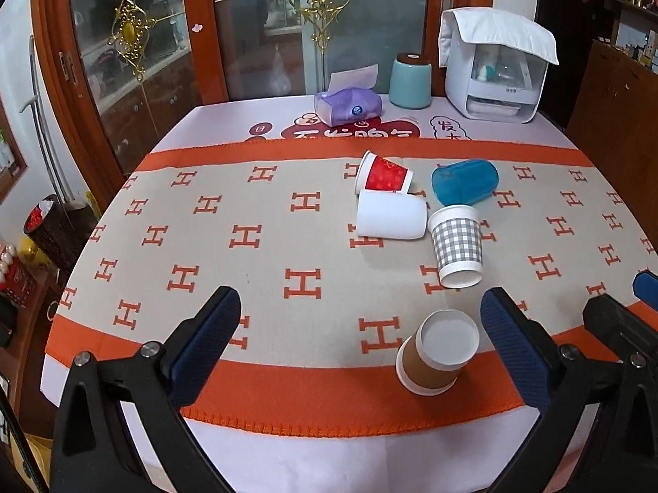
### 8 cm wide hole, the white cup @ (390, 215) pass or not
yes

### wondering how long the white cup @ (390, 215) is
~9.1 cm

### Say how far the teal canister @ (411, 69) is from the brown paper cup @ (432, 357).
~64.6 cm

